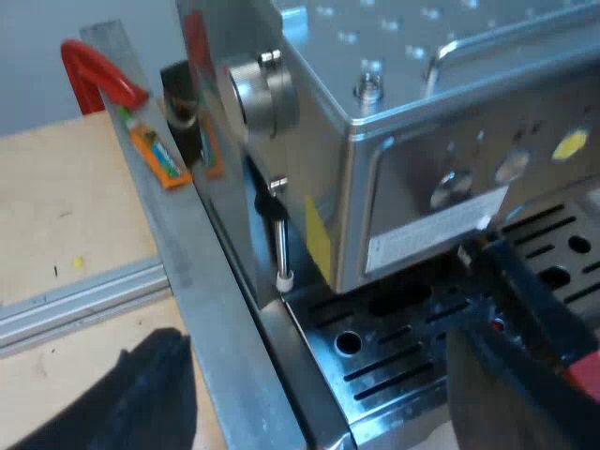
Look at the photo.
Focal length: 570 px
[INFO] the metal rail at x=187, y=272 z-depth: 18.9 inches
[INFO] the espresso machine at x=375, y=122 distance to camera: 7.3 inches
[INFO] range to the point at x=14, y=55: 31.5 inches
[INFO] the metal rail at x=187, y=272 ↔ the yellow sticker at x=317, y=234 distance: 9.8 inches
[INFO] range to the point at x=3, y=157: 25.0 inches
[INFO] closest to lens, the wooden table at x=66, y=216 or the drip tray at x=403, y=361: The drip tray
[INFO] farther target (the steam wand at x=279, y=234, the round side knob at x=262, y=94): The steam wand
